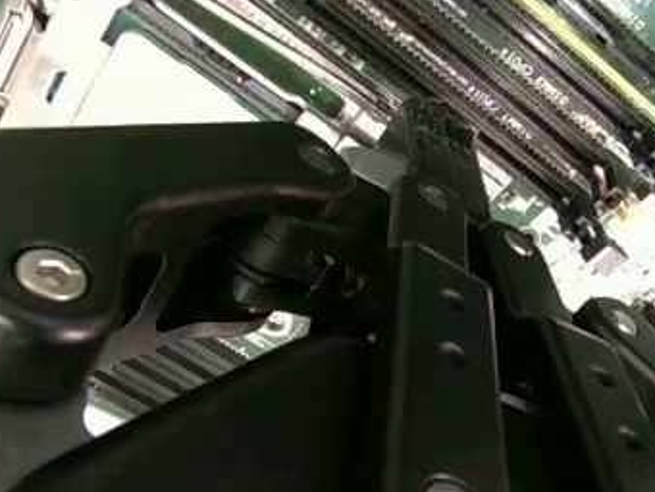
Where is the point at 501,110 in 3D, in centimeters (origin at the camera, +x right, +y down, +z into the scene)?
(3.7, -2.8, 16.2)

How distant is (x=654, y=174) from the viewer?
0.151m

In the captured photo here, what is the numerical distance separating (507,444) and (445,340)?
15 millimetres

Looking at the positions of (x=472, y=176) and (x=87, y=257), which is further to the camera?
(x=472, y=176)

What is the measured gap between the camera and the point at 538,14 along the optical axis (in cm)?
15.1

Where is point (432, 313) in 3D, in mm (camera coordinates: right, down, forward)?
(13, 8, 93)

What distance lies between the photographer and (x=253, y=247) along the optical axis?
11.5cm

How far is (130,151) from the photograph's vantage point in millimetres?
100

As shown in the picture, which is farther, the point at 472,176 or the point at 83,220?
the point at 472,176

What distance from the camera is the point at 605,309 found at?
128mm

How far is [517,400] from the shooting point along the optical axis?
3.97 inches

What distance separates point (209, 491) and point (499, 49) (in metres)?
0.117

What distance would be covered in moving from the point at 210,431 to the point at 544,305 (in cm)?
6.4

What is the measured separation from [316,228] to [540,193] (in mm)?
73

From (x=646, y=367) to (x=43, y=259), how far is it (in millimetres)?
88

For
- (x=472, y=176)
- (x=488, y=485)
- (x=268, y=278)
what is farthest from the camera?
(x=472, y=176)

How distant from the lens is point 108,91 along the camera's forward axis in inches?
6.55

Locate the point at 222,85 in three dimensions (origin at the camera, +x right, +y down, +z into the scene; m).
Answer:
(-0.022, -0.033, 0.164)

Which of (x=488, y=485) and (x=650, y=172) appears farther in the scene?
(x=650, y=172)

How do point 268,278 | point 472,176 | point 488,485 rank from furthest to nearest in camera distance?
point 472,176, point 268,278, point 488,485

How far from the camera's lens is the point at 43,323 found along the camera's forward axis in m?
0.072

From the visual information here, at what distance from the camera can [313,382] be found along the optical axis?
0.277ft
